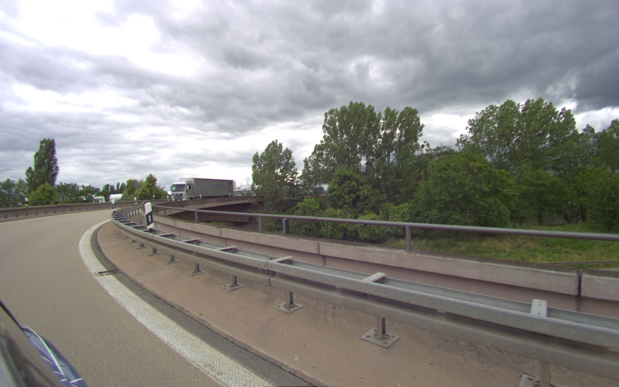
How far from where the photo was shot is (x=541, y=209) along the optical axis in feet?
169

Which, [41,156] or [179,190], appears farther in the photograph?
[41,156]

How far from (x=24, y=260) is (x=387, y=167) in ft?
172

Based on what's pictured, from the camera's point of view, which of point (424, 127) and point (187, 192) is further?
point (424, 127)

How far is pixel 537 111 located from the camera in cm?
5469

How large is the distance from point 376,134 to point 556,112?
30.0m

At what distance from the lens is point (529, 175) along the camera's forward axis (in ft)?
168

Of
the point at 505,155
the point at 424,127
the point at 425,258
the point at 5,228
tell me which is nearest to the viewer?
the point at 5,228

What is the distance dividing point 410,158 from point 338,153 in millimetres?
12389

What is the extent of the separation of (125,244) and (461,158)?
142 feet

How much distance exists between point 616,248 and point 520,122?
83.3 ft

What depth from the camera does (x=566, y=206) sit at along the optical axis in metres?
49.8

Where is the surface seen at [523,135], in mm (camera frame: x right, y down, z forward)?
(36856, -9339, 54183)

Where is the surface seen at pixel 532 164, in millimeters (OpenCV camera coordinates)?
(38606, -4641, 54457)

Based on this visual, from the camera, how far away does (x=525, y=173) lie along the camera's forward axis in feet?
171

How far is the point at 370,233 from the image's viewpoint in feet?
146

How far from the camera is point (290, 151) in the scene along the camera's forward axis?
67.1 metres

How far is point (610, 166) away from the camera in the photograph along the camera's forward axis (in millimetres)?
54035

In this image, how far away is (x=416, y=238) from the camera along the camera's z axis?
47903mm

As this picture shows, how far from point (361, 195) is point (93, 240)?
41.2 m

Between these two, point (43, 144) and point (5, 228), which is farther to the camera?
point (43, 144)

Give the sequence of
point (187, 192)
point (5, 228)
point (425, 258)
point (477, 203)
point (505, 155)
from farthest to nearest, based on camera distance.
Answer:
point (505, 155)
point (187, 192)
point (477, 203)
point (425, 258)
point (5, 228)

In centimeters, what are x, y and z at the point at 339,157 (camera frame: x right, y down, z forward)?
(612, -598, 5699)
